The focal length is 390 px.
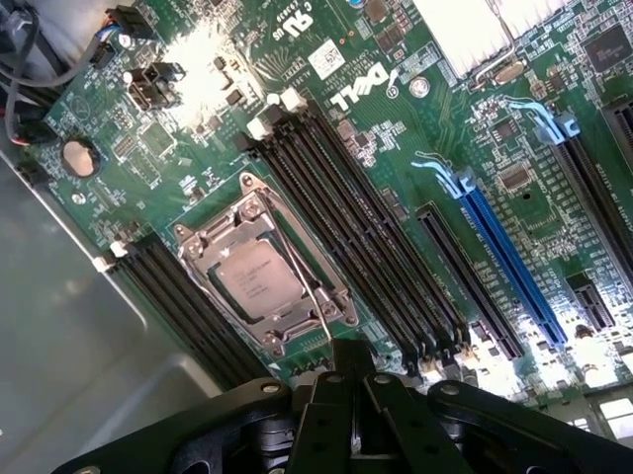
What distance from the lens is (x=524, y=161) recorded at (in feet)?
0.533

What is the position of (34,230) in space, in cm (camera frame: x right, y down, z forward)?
(-16.4, -0.6, 22.3)

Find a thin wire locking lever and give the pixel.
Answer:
(315, 300)

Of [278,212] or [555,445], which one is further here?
[278,212]

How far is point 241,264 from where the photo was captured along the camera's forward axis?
212mm

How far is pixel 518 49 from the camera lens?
0.481 feet

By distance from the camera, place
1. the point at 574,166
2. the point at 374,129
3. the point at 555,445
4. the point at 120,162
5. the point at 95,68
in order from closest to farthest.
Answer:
the point at 555,445
the point at 574,166
the point at 374,129
the point at 95,68
the point at 120,162

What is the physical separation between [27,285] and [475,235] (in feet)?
0.762

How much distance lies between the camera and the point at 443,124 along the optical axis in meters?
0.165

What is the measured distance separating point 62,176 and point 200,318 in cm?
11.9

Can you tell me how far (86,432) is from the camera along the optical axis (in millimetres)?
197

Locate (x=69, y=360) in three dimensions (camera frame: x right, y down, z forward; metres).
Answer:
(-0.132, 0.064, 0.206)

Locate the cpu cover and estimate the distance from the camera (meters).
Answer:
(220,234), 0.211 meters

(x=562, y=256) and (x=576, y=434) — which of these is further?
(x=562, y=256)

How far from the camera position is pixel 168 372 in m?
0.253

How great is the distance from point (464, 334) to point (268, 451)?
0.129m

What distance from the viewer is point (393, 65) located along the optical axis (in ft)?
0.528

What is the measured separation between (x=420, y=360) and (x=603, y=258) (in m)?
0.097

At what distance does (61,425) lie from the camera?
0.623 ft
